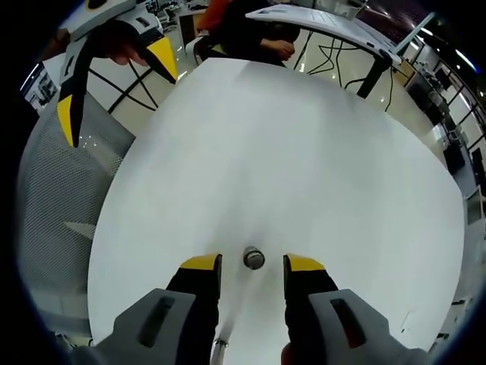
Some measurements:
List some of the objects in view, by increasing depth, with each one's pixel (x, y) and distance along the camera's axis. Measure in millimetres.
small metal cylinder: [254, 258], 103 mm
white desk: [278, 160], 196 mm

